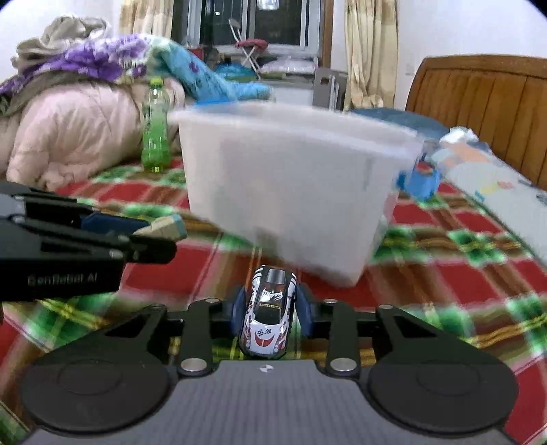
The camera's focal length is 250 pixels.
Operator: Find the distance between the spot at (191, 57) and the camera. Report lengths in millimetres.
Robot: 543
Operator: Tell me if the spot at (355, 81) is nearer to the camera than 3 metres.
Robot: yes
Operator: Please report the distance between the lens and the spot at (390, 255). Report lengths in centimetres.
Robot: 26.9
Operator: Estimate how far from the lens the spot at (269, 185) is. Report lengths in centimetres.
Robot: 22.2
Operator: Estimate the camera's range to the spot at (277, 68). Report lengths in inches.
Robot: 75.1
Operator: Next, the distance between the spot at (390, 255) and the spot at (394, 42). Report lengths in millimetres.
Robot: 2192
